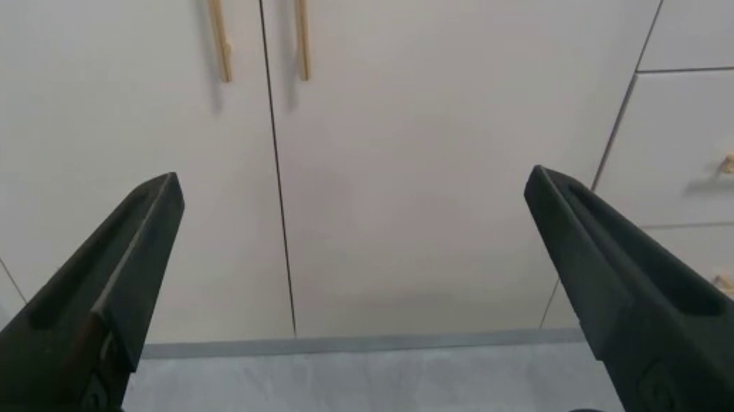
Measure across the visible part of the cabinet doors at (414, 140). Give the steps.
True size ≈ 39.9 cm
Endpoints: (277, 140), (606, 140)
Size in the image = 606 - 277 = 329 px
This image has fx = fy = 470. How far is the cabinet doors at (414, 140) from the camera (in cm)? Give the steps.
Depth = focal length × true size / size in the image = 470 × 39.9 / 329 = 57.0 cm
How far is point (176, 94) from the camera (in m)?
0.512
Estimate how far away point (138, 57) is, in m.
0.487
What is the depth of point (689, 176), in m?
0.588
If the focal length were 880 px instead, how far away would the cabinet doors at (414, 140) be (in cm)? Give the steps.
Depth = focal length × true size / size in the image = 880 × 39.9 / 329 = 106.7 cm
